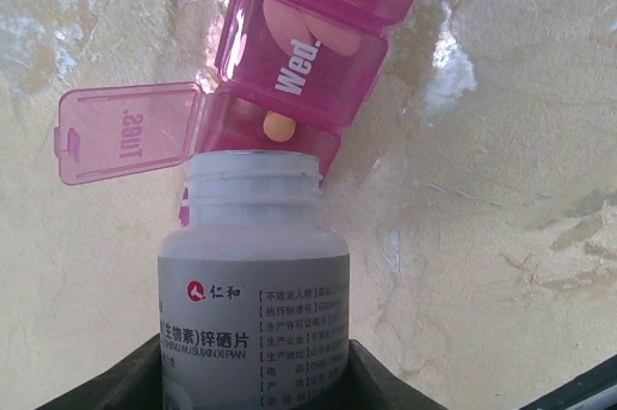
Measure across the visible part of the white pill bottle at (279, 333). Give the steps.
True span ≈ 4.7 cm
Endpoints: (160, 333), (347, 333)
Span in pixels = 347 - 160 = 187 px
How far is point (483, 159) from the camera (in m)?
0.15
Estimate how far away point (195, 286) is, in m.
0.10
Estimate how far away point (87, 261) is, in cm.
21.9
